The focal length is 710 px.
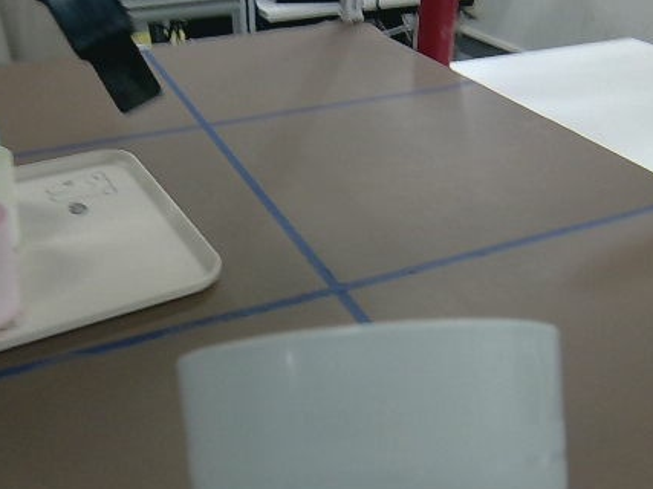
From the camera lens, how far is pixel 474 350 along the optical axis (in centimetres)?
11.2

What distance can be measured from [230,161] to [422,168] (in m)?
0.214

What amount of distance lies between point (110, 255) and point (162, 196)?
0.338 feet

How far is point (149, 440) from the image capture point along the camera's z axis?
0.432m

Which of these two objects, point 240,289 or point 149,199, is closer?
point 240,289

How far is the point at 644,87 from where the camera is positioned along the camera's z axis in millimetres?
1322

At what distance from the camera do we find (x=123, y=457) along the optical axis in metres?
0.421

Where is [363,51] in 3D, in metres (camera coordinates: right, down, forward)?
(0.059, -0.312, 1.166)

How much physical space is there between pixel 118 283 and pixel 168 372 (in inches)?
4.93

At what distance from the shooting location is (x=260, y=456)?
11.2 centimetres

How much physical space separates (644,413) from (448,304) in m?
0.163

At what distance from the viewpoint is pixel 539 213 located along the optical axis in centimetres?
68.5

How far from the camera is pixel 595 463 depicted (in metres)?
0.413

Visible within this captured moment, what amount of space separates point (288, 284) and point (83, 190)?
281 millimetres

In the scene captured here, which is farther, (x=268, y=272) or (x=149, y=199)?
(x=149, y=199)

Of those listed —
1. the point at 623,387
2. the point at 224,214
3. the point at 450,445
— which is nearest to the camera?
the point at 450,445

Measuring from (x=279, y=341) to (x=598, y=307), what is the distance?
49.0cm

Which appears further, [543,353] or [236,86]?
[236,86]

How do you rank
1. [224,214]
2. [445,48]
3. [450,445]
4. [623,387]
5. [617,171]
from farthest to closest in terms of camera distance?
1. [445,48]
2. [617,171]
3. [224,214]
4. [623,387]
5. [450,445]

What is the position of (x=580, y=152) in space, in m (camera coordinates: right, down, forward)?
(0.288, -0.105, 0.811)

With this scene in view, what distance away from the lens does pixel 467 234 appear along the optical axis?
65.1 cm

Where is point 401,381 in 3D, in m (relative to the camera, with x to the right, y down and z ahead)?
(0.012, 0.021, 0.108)

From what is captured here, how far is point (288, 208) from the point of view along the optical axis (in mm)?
699
